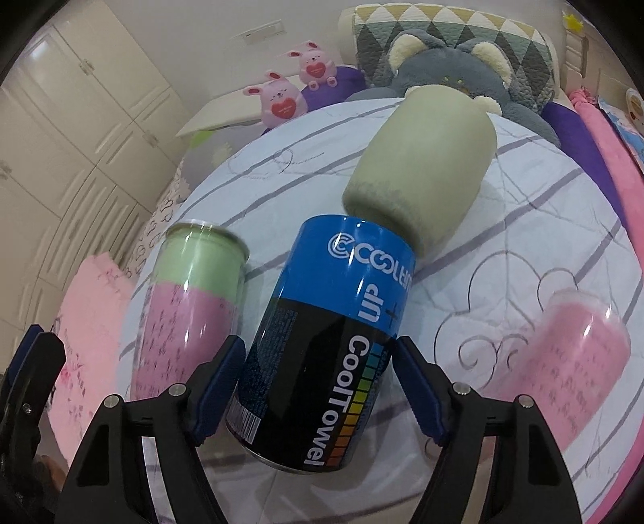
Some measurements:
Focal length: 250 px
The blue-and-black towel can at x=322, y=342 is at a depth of 3.6 in.
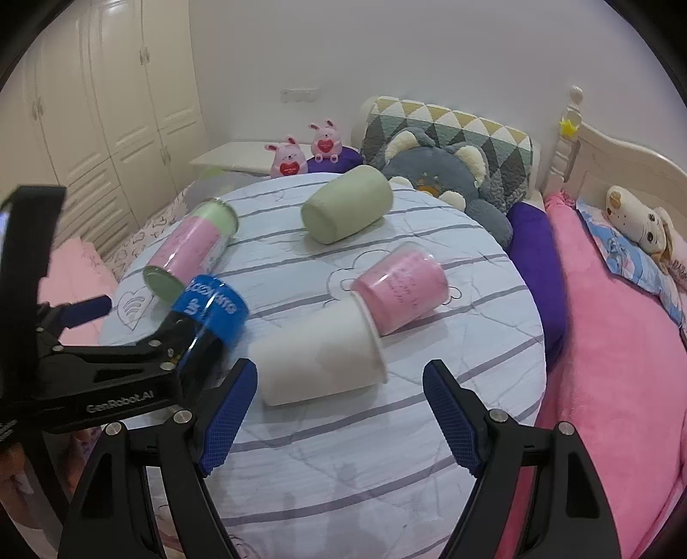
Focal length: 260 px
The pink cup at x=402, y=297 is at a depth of 8.3 in.
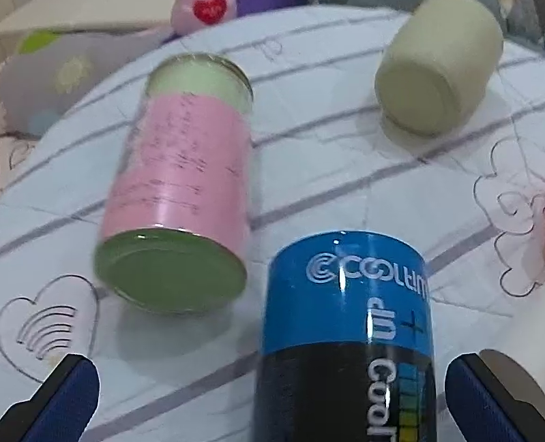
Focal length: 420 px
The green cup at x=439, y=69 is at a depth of 9.2 in.
